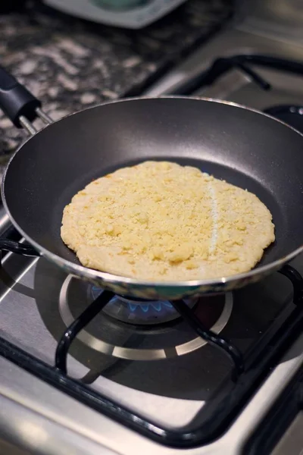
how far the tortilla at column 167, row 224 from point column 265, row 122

14.6 centimetres.

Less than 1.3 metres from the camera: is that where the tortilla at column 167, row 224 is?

Yes.

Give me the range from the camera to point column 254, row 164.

72.4 centimetres.

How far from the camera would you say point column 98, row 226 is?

64.7 centimetres.

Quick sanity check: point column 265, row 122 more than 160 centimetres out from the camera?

No.

